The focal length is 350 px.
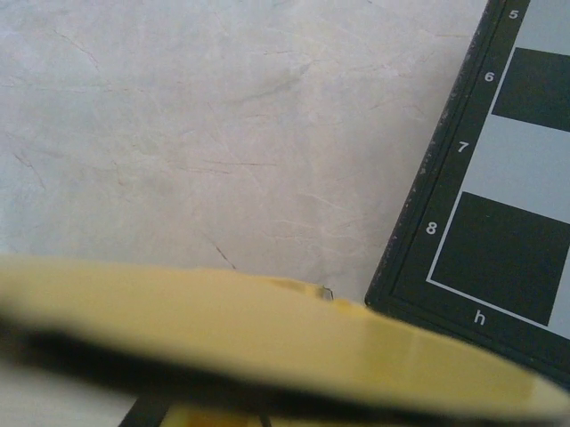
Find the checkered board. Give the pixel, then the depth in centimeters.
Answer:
(499,222), 13.3 centimeters

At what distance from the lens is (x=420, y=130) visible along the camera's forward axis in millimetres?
200

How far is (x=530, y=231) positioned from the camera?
0.426ft

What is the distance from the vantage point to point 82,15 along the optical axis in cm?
31.6

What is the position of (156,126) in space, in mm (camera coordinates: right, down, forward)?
(-87, -62, 245)

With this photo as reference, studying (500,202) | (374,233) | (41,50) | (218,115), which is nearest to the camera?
(500,202)

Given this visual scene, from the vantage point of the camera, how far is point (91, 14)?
1.027 ft

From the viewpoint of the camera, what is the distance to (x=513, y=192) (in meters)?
0.14

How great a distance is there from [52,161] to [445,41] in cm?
28.3

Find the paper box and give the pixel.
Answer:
(294, 329)

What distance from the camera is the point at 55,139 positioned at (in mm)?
263

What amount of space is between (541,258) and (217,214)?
0.512 feet

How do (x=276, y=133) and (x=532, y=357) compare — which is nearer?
(x=532, y=357)

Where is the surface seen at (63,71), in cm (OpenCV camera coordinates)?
(-18.3, -12.0, 29.1)

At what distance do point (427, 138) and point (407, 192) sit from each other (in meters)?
0.04

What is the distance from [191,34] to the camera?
0.898 ft

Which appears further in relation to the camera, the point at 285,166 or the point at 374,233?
the point at 285,166

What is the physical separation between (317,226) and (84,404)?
15.8 cm

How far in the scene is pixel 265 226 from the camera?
199 mm
